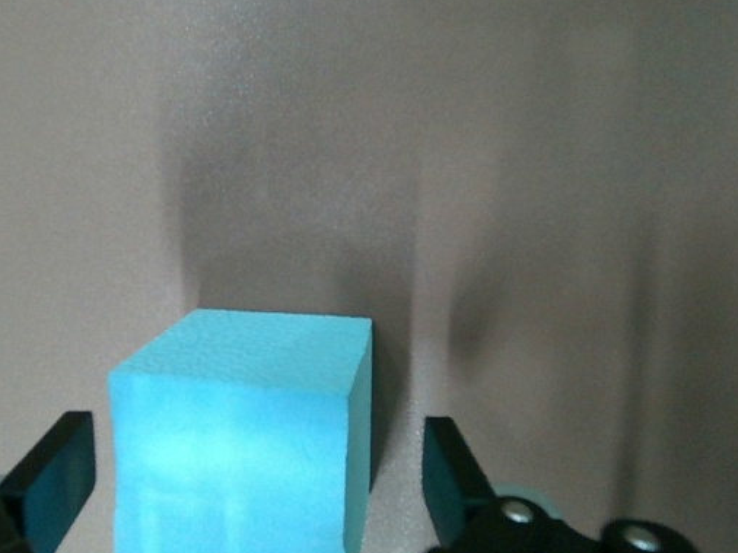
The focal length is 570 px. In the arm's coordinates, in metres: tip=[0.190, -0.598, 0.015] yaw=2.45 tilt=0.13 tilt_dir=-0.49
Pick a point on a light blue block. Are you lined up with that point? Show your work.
Light blue block: at (239, 460)
Spot straight below the gripper: (259, 444)
Offset right in the picture ≈ 0.003 m
Offset up in the picture ≈ 0.014 m (measured in the arm's xy plane; from this camera angle, the point appears below the landing spot)
Picture right, in the arm's axes = (cos(yaw), sin(yaw)) = (cos(2.45), sin(2.45)) = (-0.770, 0.638)
Picture up, in the arm's axes = (-sin(yaw), cos(yaw)) = (-0.638, -0.770)
Move = offset right × picture right + offset up × picture up = 0.003 × (-0.770, 0.638) + 0.014 × (-0.638, -0.770) = (-0.011, -0.009) m
Goal = tip + move = (0.190, -0.598) + (-0.011, -0.009) = (0.179, -0.607) m
Distance to move = √((-0.011)² + (-0.009)²) = 0.014 m
Lined up (within 0.02 m)? 0.014 < 0.02, so yes
